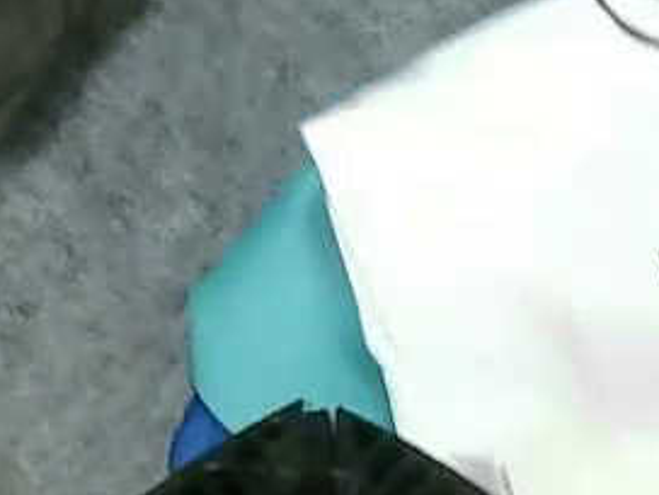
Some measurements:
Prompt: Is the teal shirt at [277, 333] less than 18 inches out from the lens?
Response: yep

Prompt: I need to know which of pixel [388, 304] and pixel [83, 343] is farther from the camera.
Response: pixel [83, 343]

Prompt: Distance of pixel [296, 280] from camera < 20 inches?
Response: yep

